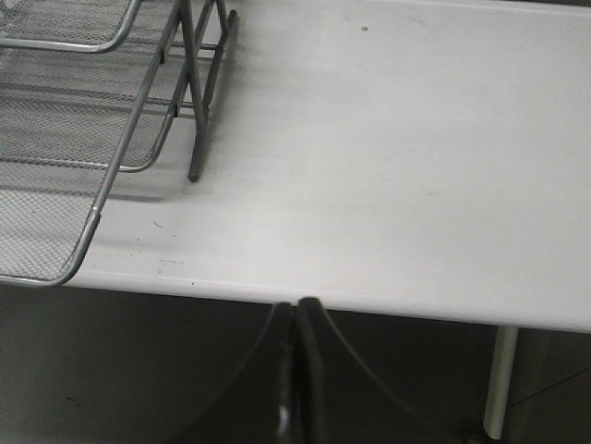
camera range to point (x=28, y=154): 44.2 centimeters
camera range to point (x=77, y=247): 29.3 centimeters
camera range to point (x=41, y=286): 29.5 centimeters
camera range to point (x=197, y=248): 42.0 centimeters
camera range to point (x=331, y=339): 9.1 centimeters
